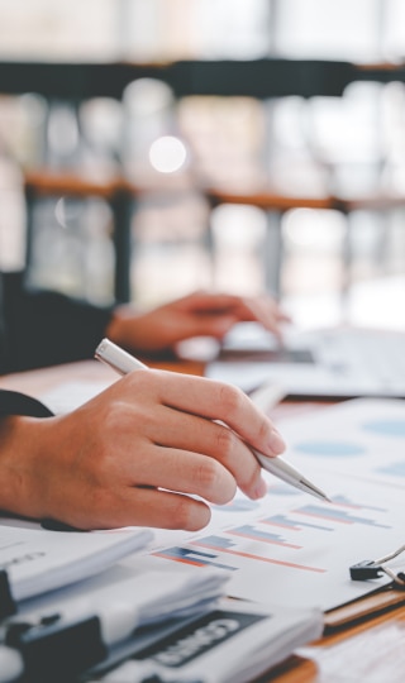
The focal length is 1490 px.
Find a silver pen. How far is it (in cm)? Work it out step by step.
Position in the image: (265, 461)
Edge pixels: (98, 347), (328, 501)
Apparent span = sqrt((328 - 98)**2 + (501 - 347)**2) = 277 px
True span ~ 13.3 cm
Distance from the camera = focal length * true span / apparent span = 1490 * 13.3 / 277 = 71.5 cm
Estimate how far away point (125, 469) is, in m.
0.652
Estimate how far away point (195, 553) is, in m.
0.648
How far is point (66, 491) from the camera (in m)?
0.667
